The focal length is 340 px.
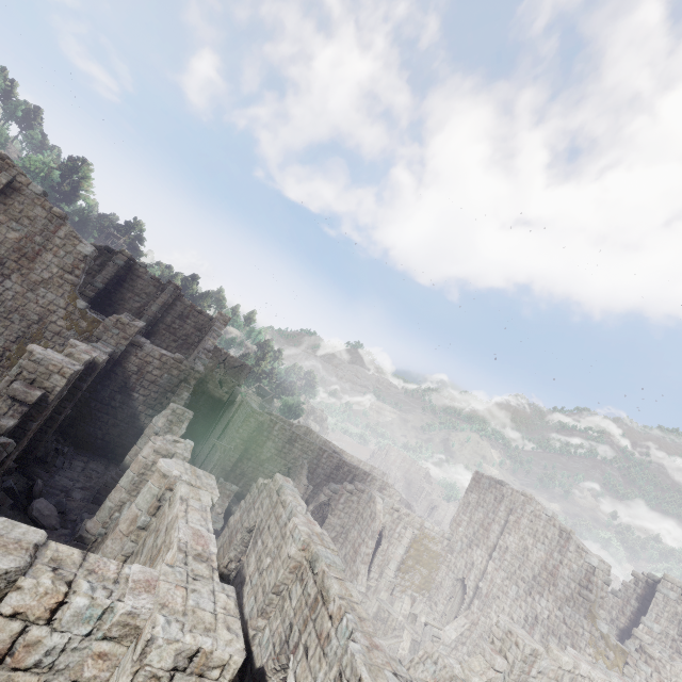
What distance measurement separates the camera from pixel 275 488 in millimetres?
14648

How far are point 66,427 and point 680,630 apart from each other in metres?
41.4

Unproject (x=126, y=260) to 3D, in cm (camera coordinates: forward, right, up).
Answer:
(2820, -1776, 665)

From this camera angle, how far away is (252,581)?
11680mm

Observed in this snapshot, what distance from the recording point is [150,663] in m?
3.91

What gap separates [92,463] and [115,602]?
19.5 meters

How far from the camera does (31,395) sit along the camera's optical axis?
10914 mm

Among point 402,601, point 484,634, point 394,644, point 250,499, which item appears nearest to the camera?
point 250,499

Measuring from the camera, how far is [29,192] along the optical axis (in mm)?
18953

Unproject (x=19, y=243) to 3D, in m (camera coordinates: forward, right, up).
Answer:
(18.88, -17.78, 5.40)

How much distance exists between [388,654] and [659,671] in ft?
64.2

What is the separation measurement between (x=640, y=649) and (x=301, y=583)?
20.2 m

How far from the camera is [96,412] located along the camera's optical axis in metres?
20.6

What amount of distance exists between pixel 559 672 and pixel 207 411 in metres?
34.9

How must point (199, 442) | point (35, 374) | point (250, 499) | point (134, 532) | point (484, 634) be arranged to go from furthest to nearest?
1. point (199, 442)
2. point (484, 634)
3. point (250, 499)
4. point (35, 374)
5. point (134, 532)

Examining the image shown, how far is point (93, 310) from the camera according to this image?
2648cm

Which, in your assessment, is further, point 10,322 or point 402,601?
point 402,601

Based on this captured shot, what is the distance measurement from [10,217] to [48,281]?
12.2 ft

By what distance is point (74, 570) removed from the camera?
13.6ft

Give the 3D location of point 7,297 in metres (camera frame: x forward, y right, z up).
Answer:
(18.75, -18.31, 2.37)

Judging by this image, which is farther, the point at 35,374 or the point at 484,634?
the point at 484,634

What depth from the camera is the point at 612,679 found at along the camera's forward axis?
14812 millimetres

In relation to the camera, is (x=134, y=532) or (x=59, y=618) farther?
(x=134, y=532)
